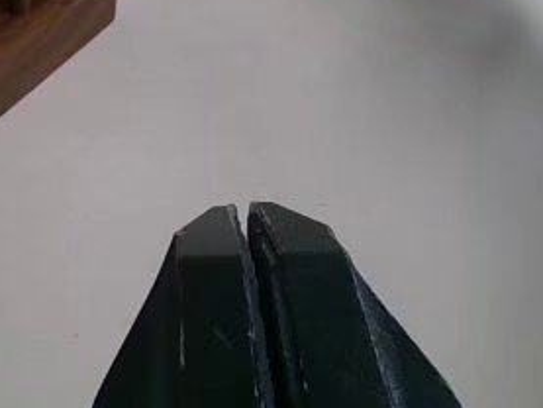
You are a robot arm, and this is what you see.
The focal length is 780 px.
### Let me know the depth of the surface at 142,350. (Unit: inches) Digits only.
2.8

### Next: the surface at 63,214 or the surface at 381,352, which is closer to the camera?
surface at 381,352

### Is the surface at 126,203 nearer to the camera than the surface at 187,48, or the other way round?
surface at 126,203

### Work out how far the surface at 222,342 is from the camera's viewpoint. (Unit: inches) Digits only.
2.7

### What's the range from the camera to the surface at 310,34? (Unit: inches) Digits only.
11.2

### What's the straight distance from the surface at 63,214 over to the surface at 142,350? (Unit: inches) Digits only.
4.7

